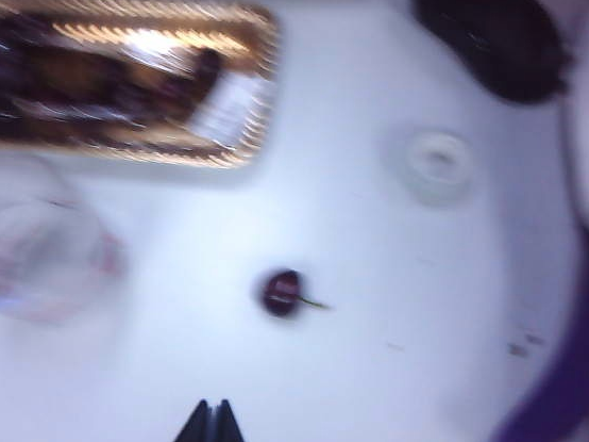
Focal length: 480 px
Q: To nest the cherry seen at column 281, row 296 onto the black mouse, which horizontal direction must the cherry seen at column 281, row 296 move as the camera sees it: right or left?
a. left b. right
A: b
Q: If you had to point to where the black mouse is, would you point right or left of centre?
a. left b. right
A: b
